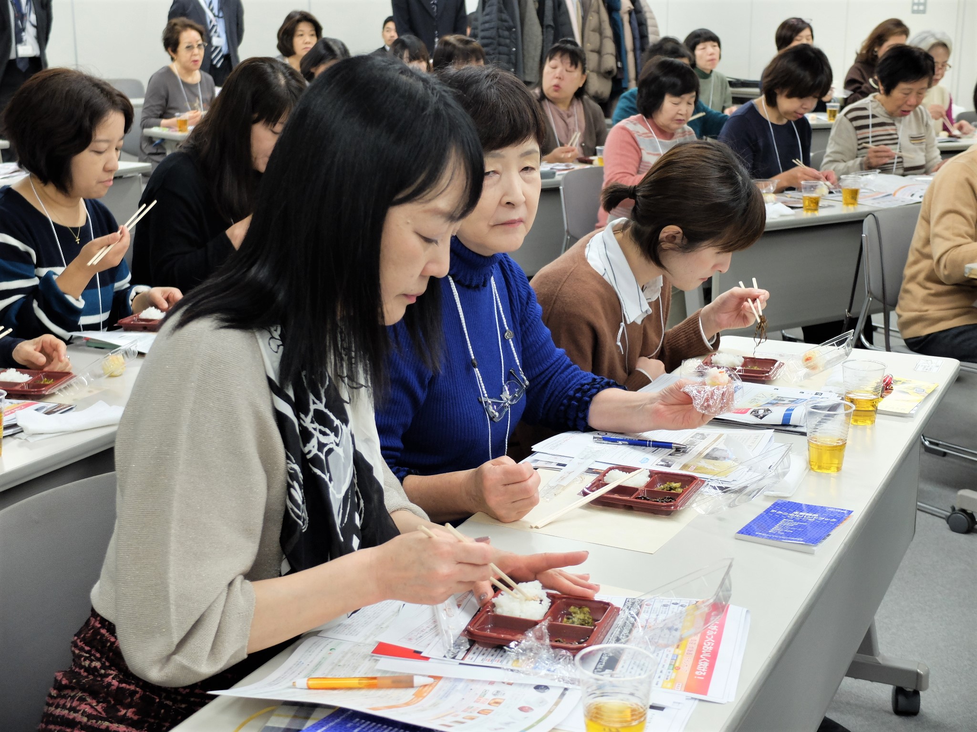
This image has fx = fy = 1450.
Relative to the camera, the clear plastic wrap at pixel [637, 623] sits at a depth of 1.670 metres.
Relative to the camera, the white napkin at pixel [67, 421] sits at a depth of 2.412 metres.
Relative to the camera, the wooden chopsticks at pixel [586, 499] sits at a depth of 1.989 metres.
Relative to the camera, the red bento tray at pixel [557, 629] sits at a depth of 1.645 metres.
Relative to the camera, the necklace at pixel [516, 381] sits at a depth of 2.351 metres.
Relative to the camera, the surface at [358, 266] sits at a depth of 1.589 metres.
